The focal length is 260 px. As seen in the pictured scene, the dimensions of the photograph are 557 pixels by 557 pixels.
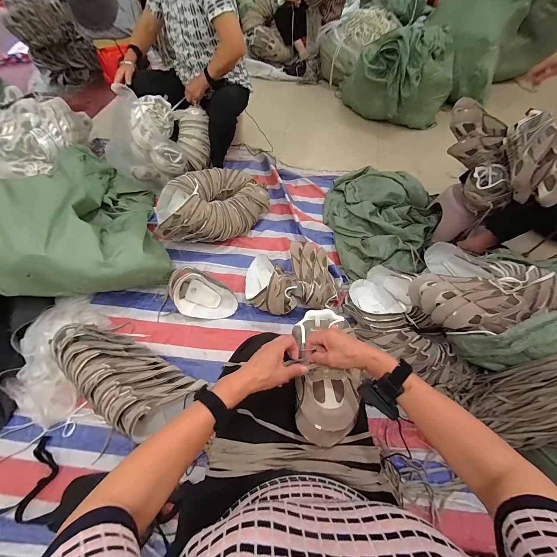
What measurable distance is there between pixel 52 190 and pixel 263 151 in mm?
999

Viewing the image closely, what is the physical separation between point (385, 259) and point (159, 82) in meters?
1.226

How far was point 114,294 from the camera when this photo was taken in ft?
3.373

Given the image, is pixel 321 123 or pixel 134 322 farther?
pixel 321 123

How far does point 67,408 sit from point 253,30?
2.356 metres

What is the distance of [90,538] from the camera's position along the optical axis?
0.222 metres

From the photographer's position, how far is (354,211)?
1.167 meters

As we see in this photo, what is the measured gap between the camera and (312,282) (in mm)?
897

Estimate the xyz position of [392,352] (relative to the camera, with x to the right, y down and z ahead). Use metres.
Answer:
(0.344, 0.223, 0.773)

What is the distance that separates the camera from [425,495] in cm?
67.6

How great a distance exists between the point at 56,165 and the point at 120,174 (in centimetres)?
25.2

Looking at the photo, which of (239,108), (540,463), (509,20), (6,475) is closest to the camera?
(540,463)

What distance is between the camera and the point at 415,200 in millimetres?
1215

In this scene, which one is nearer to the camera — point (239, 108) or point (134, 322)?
point (134, 322)

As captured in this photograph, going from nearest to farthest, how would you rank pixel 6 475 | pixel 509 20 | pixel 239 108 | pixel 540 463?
pixel 540 463 → pixel 6 475 → pixel 239 108 → pixel 509 20

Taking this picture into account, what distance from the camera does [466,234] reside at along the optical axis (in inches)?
41.67

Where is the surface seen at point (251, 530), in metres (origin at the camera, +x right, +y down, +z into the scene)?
(-0.023, 0.211, 0.214)

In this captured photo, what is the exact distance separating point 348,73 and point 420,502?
7.247ft

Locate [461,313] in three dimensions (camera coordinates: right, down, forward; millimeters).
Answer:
(465, 89, 649)

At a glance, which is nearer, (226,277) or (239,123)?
(226,277)

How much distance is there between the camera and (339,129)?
1.546 metres

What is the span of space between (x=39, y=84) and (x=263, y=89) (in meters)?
1.671

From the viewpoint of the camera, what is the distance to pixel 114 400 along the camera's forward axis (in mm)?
697
